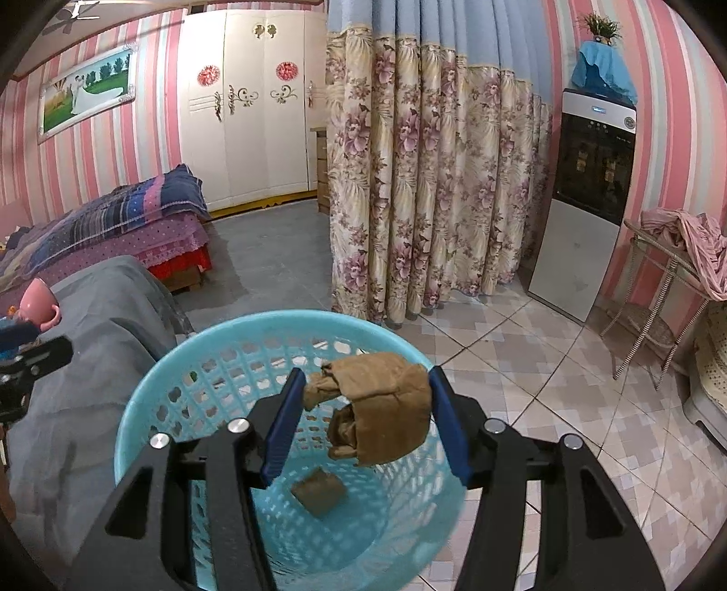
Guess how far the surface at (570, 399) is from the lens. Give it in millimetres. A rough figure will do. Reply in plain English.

It's about 695 millimetres away.

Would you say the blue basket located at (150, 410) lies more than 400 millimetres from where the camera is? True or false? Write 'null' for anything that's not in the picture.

False

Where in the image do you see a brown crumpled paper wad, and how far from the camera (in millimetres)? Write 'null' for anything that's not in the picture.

(382, 405), 97 millimetres

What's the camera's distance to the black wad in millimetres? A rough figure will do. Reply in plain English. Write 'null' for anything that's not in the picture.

null

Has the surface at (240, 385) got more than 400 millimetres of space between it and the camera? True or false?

False

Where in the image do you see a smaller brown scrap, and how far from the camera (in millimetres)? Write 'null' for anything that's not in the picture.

(319, 492), 285 millimetres

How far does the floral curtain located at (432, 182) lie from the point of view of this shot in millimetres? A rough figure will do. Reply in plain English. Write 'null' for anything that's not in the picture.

Roughly 761 millimetres from the viewpoint.

